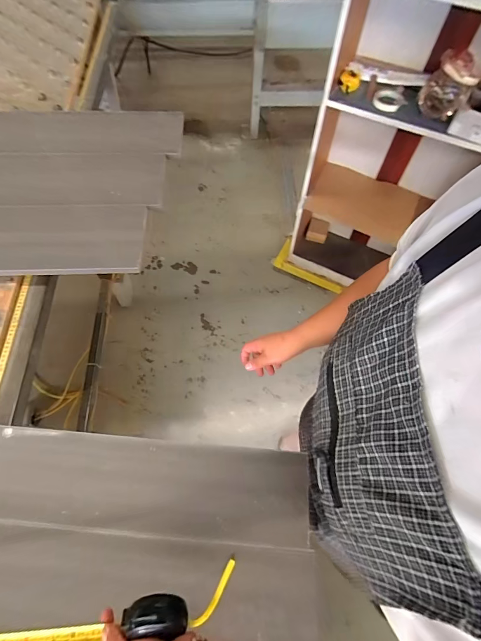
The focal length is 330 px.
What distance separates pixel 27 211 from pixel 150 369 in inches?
33.77

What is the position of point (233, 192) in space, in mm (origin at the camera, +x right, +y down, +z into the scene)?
(-45, -805, 2062)

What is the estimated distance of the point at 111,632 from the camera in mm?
375

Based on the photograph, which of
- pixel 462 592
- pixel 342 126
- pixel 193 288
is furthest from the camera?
pixel 193 288

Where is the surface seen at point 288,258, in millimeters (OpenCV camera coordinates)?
(250, -328, 1729)

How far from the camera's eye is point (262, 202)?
79.60 inches

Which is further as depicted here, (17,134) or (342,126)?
(342,126)

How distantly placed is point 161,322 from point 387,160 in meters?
1.21

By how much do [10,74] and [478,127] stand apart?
4.878 feet

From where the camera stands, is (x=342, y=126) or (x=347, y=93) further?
(x=342, y=126)

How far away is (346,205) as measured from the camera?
1.42m

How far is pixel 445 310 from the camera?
24.9cm

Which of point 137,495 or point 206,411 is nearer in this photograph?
point 137,495

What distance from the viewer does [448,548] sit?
8.30 inches

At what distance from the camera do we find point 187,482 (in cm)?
53.5

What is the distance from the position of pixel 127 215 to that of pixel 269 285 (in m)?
0.99

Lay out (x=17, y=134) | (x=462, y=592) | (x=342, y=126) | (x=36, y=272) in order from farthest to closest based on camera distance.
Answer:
1. (x=342, y=126)
2. (x=17, y=134)
3. (x=36, y=272)
4. (x=462, y=592)

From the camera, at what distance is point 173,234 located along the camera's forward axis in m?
1.82

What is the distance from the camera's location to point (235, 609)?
459mm

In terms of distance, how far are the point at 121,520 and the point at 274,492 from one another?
242 millimetres

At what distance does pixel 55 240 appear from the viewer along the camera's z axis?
778mm

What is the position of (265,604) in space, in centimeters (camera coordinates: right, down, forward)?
(3.5, 40.1, 46.5)

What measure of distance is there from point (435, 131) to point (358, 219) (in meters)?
0.48
